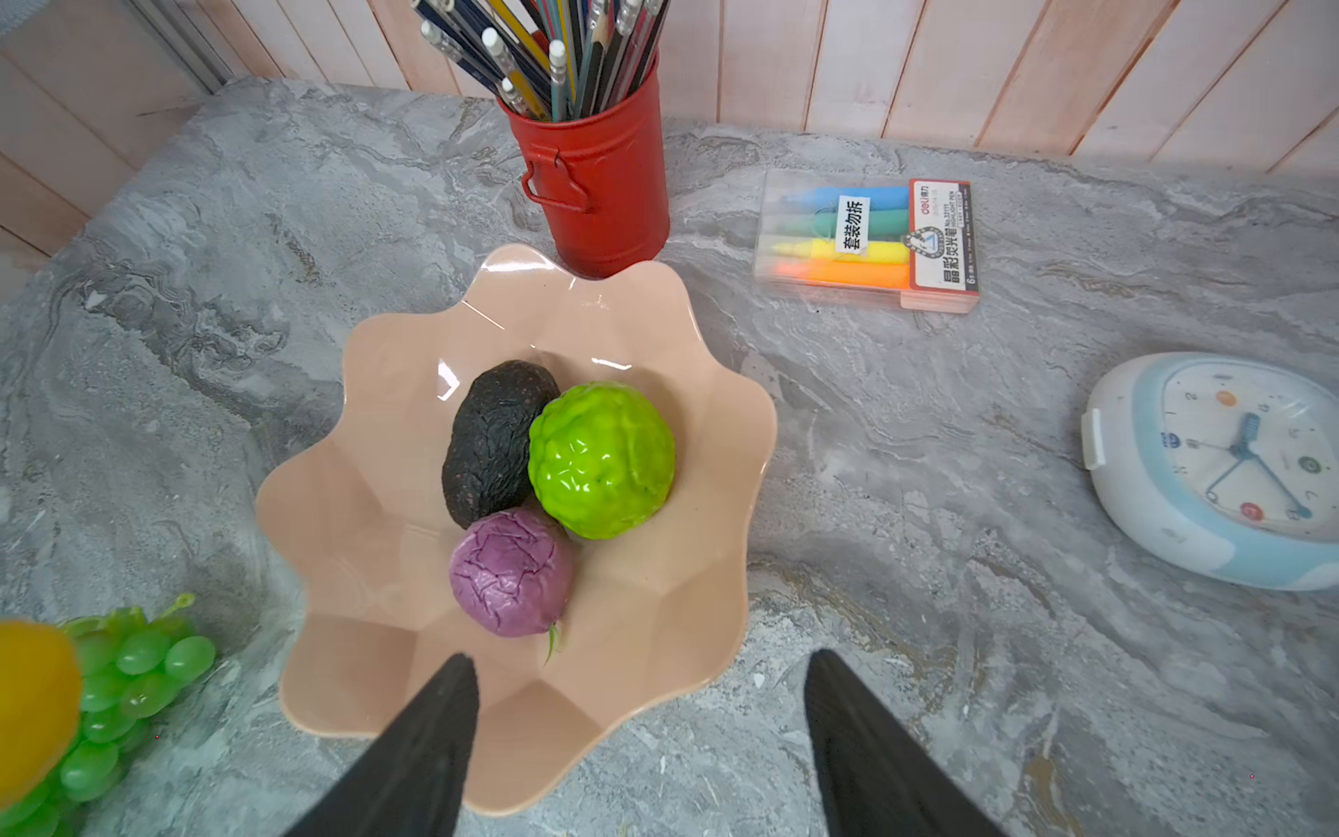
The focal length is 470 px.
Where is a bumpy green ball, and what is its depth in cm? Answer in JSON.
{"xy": [602, 440], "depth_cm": 20.5}
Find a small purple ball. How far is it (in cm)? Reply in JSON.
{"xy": [513, 568], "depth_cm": 20.9}
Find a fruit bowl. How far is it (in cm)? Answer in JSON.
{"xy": [351, 507], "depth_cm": 25.5}
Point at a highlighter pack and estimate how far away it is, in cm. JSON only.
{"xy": [862, 236], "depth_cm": 30.8}
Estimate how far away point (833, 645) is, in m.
0.231
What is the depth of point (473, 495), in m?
0.241
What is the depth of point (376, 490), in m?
0.267
